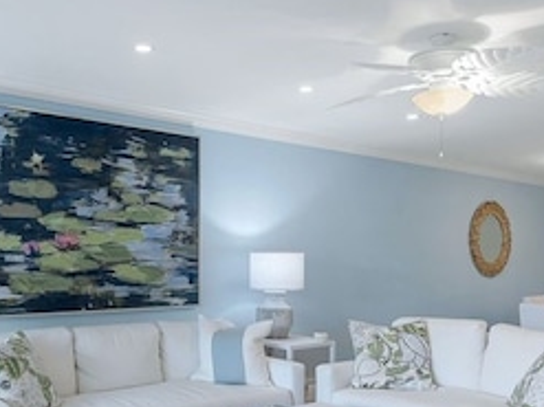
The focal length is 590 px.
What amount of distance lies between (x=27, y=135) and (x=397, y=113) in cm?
266

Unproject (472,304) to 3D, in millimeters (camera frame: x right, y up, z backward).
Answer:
(2326, -1226, -7107)

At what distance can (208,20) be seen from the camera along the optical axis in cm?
289

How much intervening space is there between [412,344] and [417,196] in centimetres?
313

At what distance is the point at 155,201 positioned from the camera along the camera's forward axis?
13.8 ft

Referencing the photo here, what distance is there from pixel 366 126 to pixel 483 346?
7.18 ft

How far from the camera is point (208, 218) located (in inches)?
180

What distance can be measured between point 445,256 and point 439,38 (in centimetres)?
406

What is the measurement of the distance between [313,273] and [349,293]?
0.52 m

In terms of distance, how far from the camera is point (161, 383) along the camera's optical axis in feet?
11.6

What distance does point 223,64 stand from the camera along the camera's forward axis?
11.4 ft

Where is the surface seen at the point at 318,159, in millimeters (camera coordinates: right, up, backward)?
(392, 365, -5457)

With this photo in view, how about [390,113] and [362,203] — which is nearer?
[390,113]

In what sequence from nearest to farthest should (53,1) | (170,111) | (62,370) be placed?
(53,1) → (62,370) → (170,111)

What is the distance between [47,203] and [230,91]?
4.56ft

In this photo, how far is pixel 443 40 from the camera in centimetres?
314

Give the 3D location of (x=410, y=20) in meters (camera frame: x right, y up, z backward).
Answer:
(0.62, 0.82, -2.92)

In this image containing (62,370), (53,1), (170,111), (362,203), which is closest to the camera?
(53,1)

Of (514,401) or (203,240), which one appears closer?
(514,401)

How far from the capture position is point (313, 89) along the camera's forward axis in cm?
401

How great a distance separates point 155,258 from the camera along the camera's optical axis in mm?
4168

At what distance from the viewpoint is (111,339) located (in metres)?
3.49
